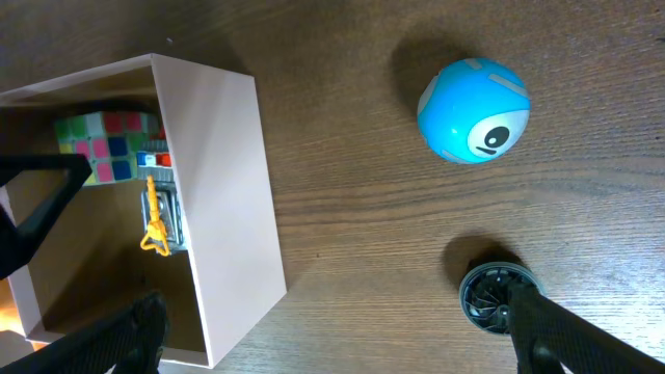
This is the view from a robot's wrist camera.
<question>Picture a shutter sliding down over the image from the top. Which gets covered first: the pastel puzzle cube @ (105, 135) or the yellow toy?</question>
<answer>the pastel puzzle cube</answer>
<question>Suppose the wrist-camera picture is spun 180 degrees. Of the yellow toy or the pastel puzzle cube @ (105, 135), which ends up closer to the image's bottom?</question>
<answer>the pastel puzzle cube</answer>
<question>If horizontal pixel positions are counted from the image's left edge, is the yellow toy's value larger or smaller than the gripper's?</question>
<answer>smaller</answer>
